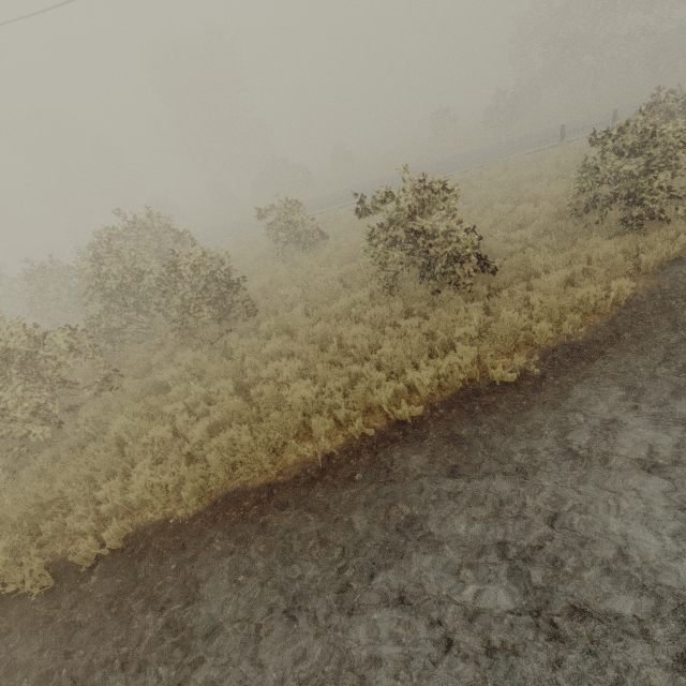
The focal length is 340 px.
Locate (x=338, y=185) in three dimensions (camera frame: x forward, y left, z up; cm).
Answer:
(3027, 43, 1386)

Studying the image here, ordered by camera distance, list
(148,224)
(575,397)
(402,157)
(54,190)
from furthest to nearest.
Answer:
(54,190)
(402,157)
(148,224)
(575,397)

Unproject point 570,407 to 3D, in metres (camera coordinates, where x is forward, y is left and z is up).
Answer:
(5.02, -3.33, -0.95)

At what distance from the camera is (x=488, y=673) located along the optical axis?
10.0ft

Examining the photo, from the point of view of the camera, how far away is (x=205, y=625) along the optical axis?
3.96 m

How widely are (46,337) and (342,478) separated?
25.3 feet

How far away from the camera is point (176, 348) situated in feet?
34.5

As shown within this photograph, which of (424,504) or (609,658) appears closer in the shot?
(609,658)

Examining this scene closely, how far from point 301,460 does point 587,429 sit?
4.16m

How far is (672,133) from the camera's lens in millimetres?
7453

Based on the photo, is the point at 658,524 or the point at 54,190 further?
the point at 54,190

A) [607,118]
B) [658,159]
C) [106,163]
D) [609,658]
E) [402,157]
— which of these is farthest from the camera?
[106,163]

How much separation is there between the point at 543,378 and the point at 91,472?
8098 mm

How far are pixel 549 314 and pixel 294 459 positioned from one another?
5.41 metres

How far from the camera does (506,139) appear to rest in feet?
79.5

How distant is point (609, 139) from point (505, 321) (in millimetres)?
6473

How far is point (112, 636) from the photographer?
4.14m

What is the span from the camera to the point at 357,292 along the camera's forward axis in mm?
9625

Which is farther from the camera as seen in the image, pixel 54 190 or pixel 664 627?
pixel 54 190

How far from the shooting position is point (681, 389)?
4.78 metres

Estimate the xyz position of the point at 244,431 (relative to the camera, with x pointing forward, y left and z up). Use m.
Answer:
(5.74, 1.64, -1.48)

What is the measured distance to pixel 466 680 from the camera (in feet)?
10.0
